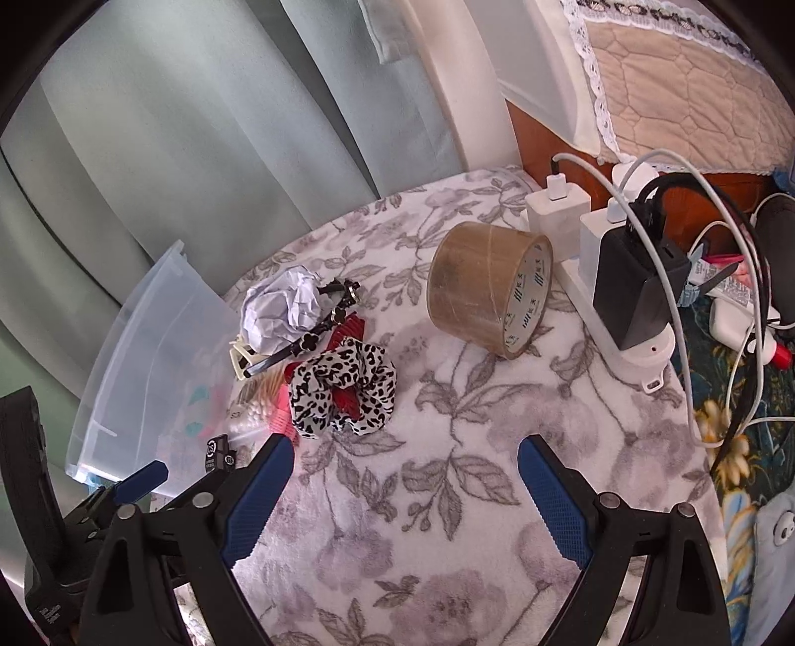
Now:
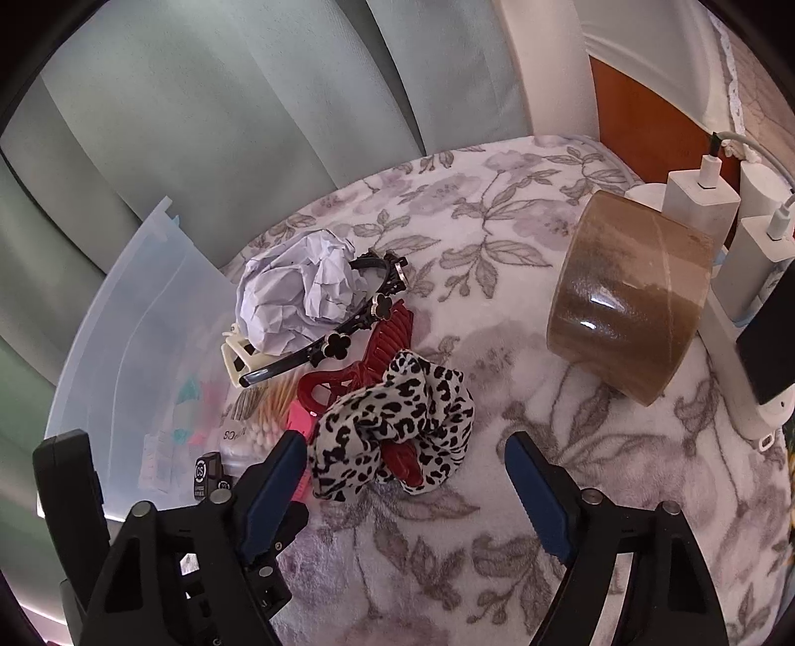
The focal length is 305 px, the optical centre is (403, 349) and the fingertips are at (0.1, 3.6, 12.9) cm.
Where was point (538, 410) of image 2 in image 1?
[443, 374]
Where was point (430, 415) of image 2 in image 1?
[363, 374]
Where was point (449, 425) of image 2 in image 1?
[377, 382]
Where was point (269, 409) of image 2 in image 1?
[265, 392]
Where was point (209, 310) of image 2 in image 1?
[212, 333]
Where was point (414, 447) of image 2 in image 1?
[357, 399]
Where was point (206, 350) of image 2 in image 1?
[210, 365]
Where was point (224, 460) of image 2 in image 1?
[230, 438]
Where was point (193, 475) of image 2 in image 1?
[204, 454]
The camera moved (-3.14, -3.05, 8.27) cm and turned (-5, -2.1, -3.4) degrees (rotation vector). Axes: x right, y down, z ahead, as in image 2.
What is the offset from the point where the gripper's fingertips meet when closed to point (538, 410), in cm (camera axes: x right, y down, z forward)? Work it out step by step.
Match in image 1: (443, 374)
Lens distortion: too large to triangulate
Estimated depth ≈ 14.4 cm
Right of the camera ≈ 6.9 cm
Down from the camera ≈ 3.1 cm
Offset = (right, down, depth) − fingertips = (6.9, 3.1, 14.4) − (0.1, 3.6, 12.9) = (6.8, -0.5, 1.5) cm
Between the fingers? no
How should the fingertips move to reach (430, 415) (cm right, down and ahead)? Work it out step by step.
Match in image 1: (363, 374)
Lens distortion: small
With the camera's turn undone = (363, 374) rotated by (5, 2.1, 3.4) degrees = (374, 345)
Shift in y = 345 − 415 = -70 px
Pixels from centre = 345 − 349 = -4 px
Depth = (focal length × move down − pixels from centre × move ahead) / shift = (305 × (-3.05) − (-4) × 8.27) / (-70) = (-930.25 − (-33.08)) / (-70) = -897.17 / (-70) = 12.8 cm
Right of the camera = (x − centre x) × depth / focal length = (430 − 403) × 12.8 / 305 = 1.1 cm
Down from the camera = (y − centre y) × depth / focal length = (415 − 349) × 12.8 / 305 = 2.8 cm
Offset = (right, down, depth) − fingertips = (1.1, 2.8, 12.8) − (0.1, 3.6, 12.9) = (1.0, -0.8, -0.1) cm
Between the fingers? yes
